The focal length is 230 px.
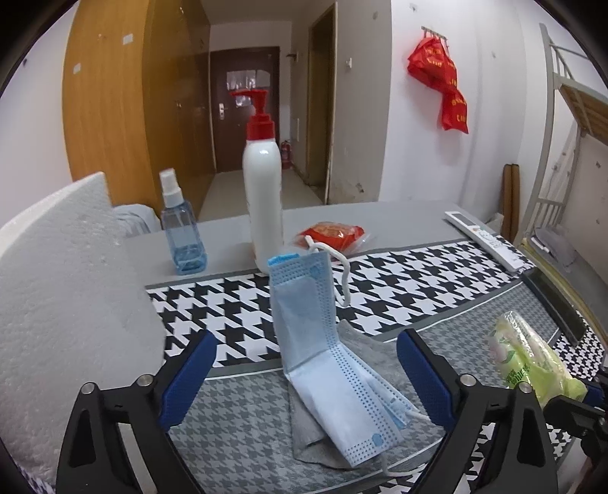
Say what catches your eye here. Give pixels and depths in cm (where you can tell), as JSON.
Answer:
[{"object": "blue face mask", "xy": [327, 365], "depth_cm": 15.4}, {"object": "houndstooth mat", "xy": [418, 289], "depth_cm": 24.9}, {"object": "table", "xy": [399, 217], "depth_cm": 39.9}, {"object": "spray bottle", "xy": [181, 232], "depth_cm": 24.2}, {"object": "foam block", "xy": [65, 289]}, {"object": "pump bottle", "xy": [263, 190], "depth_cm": 20.9}]

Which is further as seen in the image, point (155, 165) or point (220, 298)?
point (155, 165)

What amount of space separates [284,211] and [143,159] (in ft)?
3.497

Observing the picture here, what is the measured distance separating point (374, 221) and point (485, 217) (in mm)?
1998

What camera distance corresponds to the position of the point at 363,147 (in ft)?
4.422

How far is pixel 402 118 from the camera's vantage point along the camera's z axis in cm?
102.0

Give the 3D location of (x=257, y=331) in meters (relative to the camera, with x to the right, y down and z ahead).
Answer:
(-0.044, 0.062, 0.205)

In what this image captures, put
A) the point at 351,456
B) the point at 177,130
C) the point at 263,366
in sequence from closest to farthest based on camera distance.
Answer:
the point at 351,456
the point at 263,366
the point at 177,130

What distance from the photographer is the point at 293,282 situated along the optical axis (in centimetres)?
12.6

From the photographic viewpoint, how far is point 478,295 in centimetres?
23.7

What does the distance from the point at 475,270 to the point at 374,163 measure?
3.841ft

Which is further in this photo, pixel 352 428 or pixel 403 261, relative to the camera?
pixel 403 261

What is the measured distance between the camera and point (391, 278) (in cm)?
26.5

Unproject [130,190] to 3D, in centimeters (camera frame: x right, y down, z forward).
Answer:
(-97.8, -41.1, 98.4)

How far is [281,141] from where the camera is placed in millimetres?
3292

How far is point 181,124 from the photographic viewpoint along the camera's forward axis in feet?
4.709

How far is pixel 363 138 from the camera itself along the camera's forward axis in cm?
131.3

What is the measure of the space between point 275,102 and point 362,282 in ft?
11.929
